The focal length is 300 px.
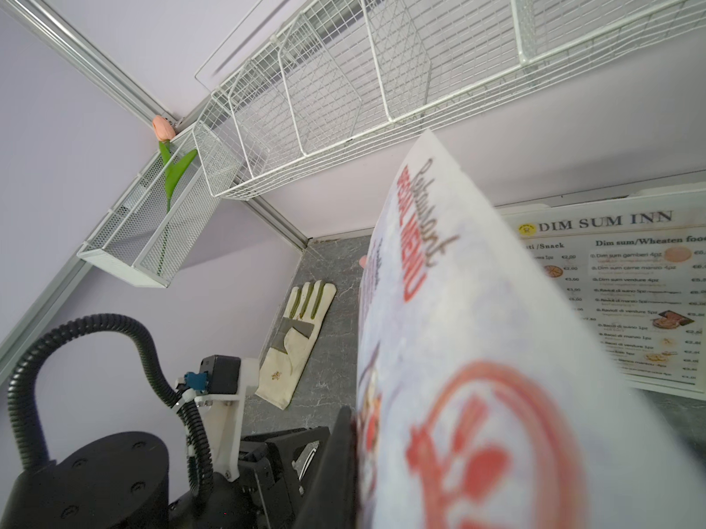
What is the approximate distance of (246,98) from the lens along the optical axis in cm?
49.6

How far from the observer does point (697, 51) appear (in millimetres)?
290

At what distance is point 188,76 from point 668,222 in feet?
2.14

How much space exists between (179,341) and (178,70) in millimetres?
479

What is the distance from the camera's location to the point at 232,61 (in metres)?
0.46

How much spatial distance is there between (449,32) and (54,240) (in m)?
0.66

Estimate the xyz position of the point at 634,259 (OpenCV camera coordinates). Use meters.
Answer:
(0.217, -0.004, 0.229)

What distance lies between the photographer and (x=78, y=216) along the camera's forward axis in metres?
0.51

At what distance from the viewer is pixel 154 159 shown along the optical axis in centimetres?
58.0

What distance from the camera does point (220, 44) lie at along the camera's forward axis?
440 millimetres

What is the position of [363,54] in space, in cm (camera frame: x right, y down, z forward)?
(1.5, -26.2, 38.9)

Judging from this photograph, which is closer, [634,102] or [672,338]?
[672,338]

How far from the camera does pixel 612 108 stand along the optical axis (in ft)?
1.16

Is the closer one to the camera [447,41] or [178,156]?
[447,41]

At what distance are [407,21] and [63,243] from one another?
0.61 m

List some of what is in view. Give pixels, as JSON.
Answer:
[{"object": "SPECIAL MENU sheet", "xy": [476, 343]}]

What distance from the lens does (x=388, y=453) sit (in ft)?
0.21

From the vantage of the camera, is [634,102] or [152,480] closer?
[152,480]
